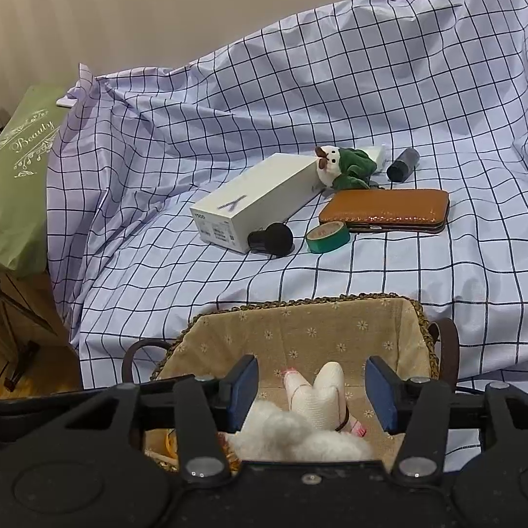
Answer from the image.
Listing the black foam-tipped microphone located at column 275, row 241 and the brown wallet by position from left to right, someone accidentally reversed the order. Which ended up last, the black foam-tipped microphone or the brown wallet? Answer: the black foam-tipped microphone
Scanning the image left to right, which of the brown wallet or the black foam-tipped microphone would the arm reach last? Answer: the brown wallet
